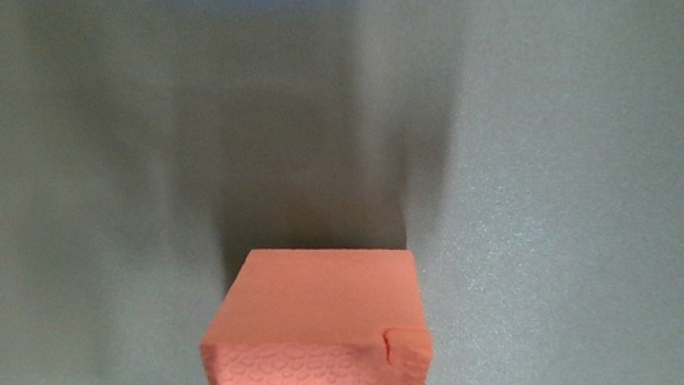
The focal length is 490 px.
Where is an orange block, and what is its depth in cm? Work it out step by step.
Position in the image: (316, 343)
Opposite edges: (209, 383), (423, 383)
Apparent size = 423 - 209 = 214 px
Real size ~ 5.4 cm
Distance from the camera = focal length * real size / apparent size = 490 * 5.4 / 214 = 12.4 cm
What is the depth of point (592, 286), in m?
0.19
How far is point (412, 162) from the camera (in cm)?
17.9
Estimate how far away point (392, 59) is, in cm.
16.9
